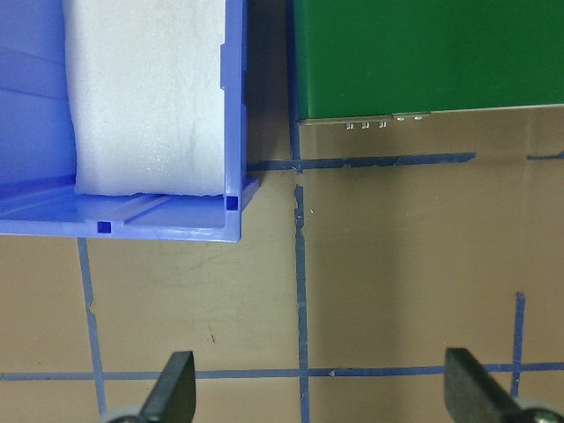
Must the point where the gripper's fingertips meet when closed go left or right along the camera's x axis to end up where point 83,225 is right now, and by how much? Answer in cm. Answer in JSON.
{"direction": "left", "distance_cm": 16.0}

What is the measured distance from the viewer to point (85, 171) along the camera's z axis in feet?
1.319

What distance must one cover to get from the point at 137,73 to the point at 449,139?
1.034 feet

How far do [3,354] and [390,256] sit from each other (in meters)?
0.464

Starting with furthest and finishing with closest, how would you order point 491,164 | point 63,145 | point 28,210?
point 491,164, point 63,145, point 28,210

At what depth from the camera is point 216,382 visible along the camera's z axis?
477 mm

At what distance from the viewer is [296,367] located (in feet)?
1.542

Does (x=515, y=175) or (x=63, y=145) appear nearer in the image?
(x=63, y=145)

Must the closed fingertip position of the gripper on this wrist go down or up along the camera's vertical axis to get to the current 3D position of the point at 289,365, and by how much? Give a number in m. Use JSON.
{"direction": "down", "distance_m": 0.117}

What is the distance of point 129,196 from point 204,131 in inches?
3.87

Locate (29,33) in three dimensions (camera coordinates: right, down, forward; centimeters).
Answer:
(-21.5, -15.2, 34.4)

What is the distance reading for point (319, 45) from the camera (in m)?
0.338

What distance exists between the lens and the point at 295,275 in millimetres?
450

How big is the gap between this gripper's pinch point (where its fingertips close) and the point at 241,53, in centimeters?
20.7

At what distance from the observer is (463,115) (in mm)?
413

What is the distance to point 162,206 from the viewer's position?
0.368m

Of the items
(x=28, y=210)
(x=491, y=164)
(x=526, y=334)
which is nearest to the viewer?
(x=28, y=210)

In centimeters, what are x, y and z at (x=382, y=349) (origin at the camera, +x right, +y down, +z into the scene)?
(11.0, 15.4, 46.2)

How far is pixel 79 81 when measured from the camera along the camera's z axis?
389 mm

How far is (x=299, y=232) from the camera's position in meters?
0.441

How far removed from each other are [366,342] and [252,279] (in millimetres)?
147

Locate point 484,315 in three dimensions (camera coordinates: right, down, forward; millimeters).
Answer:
(221, 113, 451)

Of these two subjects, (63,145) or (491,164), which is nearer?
(63,145)

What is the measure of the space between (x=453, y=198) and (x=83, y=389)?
1.564 ft

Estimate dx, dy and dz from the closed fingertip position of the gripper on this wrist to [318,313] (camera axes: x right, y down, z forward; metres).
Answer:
(0.026, 0.055, 0.297)

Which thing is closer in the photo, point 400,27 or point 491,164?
point 400,27

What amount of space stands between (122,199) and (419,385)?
1.261ft
